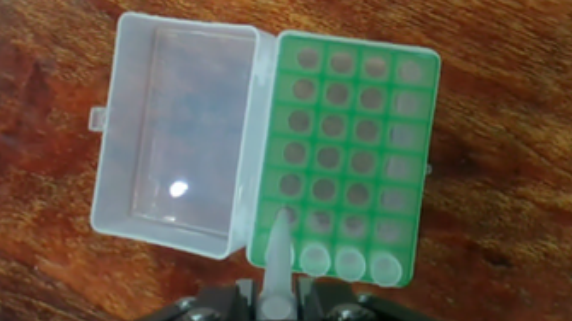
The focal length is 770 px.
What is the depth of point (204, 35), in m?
0.498
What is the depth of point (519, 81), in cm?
53.7
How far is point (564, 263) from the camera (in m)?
0.539
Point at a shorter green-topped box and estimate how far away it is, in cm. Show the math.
Pixel: (354, 87)
Edge pixels: (266, 147), (426, 170)
Apparent size = √((426 − 266)² + (170 − 147)²) = 162 px
True size ≈ 8.4 cm
Distance from the camera = focal length × true size / apparent size = 770 × 8.4 / 162 = 39.9 cm
